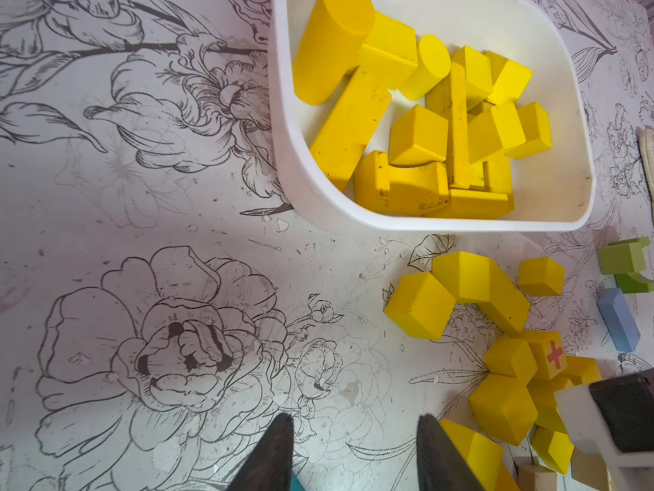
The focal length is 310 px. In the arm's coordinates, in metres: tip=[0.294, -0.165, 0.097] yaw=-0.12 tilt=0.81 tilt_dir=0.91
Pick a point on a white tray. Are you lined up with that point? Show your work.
White tray: pixel (555, 189)
Where the gripper would land if it went straight down: (281, 385)
Error right in the image: about 0.206 m
Error up in the image: about 0.132 m
Image right, in the arm's axes = (cos(yaw), sin(yaw)) = (cos(-0.12), sin(-0.12)) = (0.993, -0.120)
Image up, in the arm's axes = (-sin(yaw), cos(yaw)) = (0.120, 0.993)
Move = error right * image right + error up * image up = 0.206 * (0.993, -0.120) + 0.132 * (0.120, 0.993) = (0.220, 0.106) m
New position = tip + move = (0.294, -0.165) + (0.220, 0.106) = (0.514, -0.059) m
Length of the move = sqrt(0.220^2 + 0.106^2) = 0.244 m
Lined up (within 0.02 m)? 0.244 >= 0.02, so no
